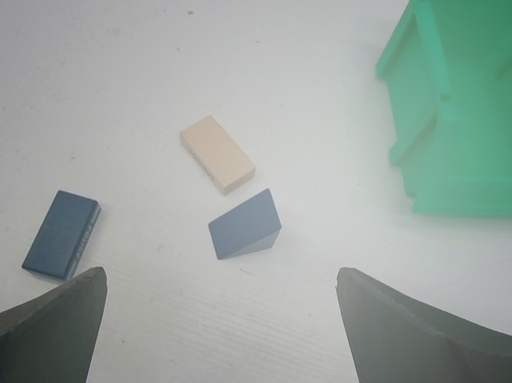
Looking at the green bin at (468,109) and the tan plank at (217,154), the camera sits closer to the tan plank.
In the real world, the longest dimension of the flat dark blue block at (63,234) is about 2.3 inches.
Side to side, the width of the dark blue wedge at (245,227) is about 1.3 inches.
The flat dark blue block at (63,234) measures 1.3 inches across.
